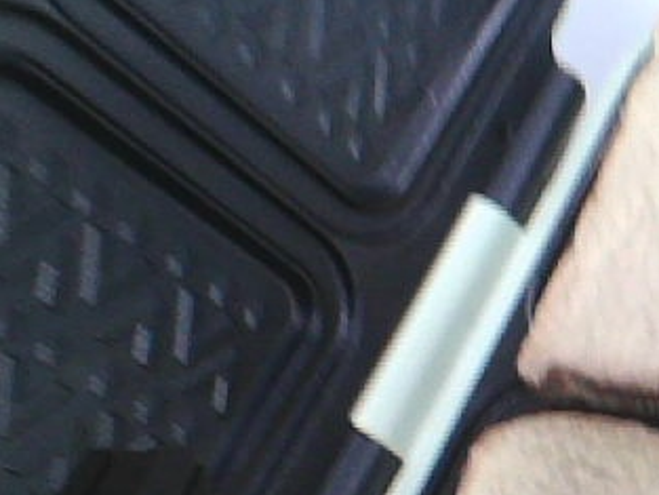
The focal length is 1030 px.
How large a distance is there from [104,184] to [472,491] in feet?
0.383

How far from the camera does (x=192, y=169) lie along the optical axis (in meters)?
0.264

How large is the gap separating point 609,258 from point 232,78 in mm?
107

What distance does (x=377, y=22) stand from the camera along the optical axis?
11.47 inches

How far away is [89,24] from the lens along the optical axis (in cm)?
24.6

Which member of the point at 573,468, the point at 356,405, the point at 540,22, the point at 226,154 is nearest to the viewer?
the point at 573,468

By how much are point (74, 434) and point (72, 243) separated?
0.045 meters

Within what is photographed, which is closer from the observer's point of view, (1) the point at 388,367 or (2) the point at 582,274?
(2) the point at 582,274

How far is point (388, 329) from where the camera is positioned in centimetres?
29.4

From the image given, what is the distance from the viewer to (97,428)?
0.258m

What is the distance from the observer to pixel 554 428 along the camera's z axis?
9.95 inches

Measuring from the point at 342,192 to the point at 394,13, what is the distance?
0.054m

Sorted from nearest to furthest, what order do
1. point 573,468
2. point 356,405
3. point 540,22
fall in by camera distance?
point 573,468, point 356,405, point 540,22

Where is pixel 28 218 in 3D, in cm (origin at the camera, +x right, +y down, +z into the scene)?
(-6.7, -0.7, 24.5)

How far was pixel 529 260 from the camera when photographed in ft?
1.003

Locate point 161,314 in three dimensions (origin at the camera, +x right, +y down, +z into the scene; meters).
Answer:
(-0.041, 0.017, 0.264)

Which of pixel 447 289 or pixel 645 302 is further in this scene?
pixel 447 289

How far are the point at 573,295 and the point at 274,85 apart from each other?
9.6 centimetres

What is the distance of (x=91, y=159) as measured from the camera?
25.1 cm

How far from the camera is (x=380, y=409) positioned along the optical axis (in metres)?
0.290

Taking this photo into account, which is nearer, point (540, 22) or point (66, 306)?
point (66, 306)

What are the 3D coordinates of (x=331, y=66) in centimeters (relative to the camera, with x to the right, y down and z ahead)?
(0.1, -4.9, 28.4)

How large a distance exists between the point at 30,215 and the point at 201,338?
0.052 meters
